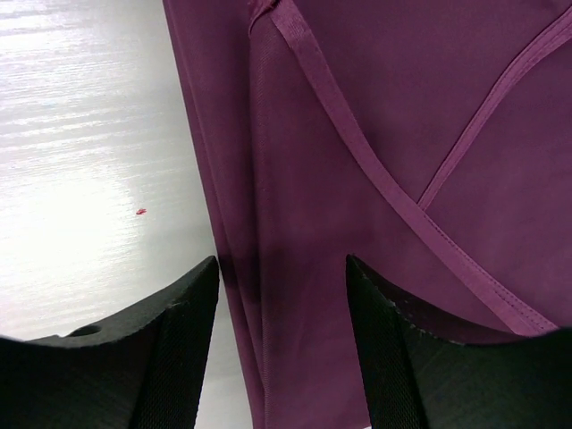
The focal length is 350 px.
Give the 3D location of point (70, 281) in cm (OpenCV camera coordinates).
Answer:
(-8.5, 2.6, 13.8)

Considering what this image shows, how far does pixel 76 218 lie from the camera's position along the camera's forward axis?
13.2 centimetres

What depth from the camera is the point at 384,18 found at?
13.3cm

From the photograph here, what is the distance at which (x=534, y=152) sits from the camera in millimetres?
172

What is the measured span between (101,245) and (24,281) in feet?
0.10

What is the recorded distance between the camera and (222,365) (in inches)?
6.57

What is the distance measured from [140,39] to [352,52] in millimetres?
77

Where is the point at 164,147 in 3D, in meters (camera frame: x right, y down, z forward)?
(-0.046, -0.026, 0.133)

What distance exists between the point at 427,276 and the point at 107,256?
0.480ft

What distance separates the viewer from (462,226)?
0.17 meters

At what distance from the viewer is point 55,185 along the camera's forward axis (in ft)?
0.42

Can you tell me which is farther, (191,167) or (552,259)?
(552,259)

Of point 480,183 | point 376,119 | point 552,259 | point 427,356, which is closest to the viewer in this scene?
point 427,356

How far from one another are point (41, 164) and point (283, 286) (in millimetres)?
104

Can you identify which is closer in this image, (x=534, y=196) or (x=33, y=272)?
(x=33, y=272)

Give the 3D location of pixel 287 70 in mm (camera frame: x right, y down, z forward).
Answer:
(1, -53, 126)

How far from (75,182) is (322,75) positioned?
100 mm

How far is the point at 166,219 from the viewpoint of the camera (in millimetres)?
141

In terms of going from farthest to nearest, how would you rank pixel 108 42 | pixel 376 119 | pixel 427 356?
pixel 376 119 > pixel 108 42 > pixel 427 356

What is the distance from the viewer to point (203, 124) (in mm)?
126

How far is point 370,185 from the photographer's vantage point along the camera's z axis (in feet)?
0.50

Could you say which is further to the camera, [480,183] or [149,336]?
[480,183]

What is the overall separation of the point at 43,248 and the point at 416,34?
0.549 feet
